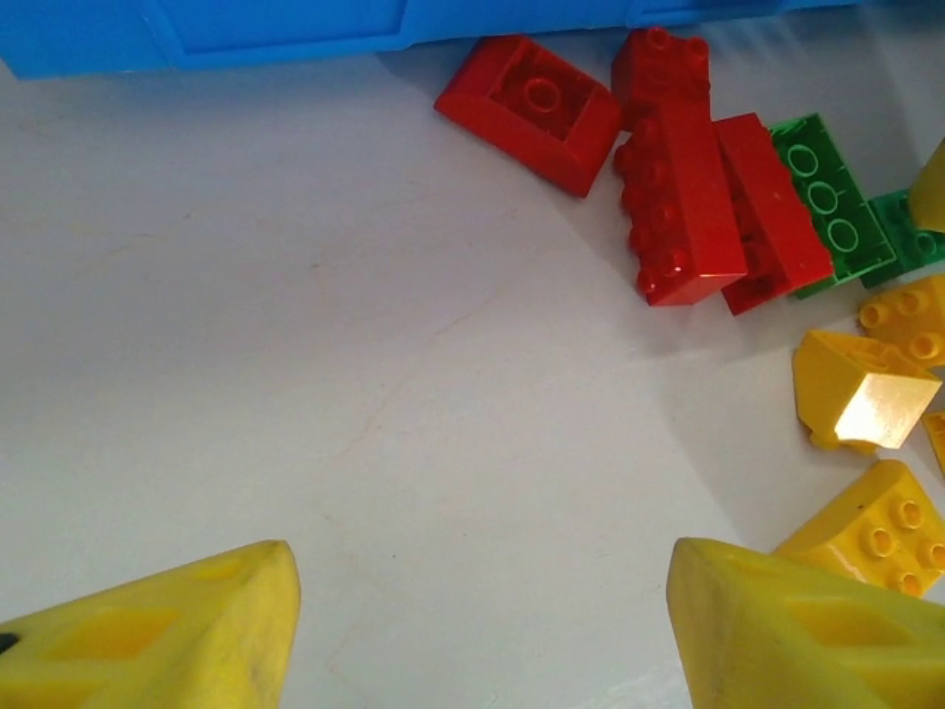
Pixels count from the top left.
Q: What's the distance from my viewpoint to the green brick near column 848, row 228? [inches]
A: 8.3 inches
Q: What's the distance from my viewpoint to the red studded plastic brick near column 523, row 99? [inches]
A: 7.7 inches
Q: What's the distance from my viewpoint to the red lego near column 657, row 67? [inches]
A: 8.3 inches
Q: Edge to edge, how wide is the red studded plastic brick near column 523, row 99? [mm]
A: 36 millimeters
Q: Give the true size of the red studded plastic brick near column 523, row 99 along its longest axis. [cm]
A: 5.8 centimeters
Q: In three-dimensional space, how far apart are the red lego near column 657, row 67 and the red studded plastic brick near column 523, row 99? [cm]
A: 5.6 centimeters
